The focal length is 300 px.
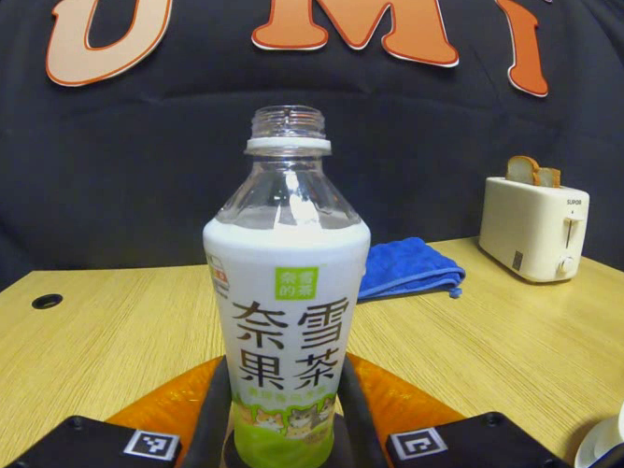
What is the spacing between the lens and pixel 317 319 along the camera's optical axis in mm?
76

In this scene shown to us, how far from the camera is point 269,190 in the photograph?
0.270 feet

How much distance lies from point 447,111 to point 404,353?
357 millimetres

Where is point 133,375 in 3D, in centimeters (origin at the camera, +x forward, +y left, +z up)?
(17.1, 13.1, -12.3)

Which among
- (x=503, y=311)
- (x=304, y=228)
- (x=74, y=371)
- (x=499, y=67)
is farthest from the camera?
(x=499, y=67)

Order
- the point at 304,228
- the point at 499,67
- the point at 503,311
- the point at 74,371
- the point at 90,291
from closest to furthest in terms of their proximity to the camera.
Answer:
the point at 304,228 → the point at 74,371 → the point at 503,311 → the point at 90,291 → the point at 499,67

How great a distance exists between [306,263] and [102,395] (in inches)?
7.96

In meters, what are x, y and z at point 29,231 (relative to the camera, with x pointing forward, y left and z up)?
(0.292, 0.413, 0.004)

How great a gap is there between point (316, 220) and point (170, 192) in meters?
0.30

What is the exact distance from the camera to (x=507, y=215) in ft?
1.10

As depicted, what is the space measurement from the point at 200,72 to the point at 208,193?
164mm

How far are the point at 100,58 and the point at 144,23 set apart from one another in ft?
0.24

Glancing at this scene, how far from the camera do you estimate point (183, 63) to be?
0.26m

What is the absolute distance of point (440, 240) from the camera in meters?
0.44

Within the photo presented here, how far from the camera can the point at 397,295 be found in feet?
0.97

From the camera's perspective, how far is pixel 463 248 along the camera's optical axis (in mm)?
430

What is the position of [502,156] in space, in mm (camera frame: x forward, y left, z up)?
(421, -329, 147)

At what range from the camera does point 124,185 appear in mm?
306

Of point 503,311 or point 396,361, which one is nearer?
point 396,361

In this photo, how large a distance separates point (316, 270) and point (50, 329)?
314mm

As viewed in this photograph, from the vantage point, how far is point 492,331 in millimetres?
217

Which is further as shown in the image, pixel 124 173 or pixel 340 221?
pixel 124 173

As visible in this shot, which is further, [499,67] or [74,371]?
[499,67]
